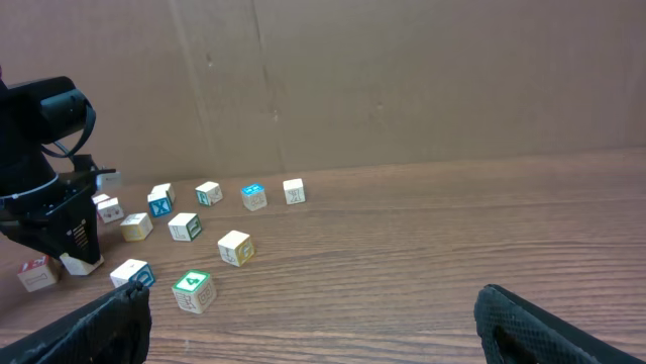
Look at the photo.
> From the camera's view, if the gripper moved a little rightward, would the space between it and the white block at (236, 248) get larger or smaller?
larger
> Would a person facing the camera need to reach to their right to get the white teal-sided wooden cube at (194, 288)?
yes
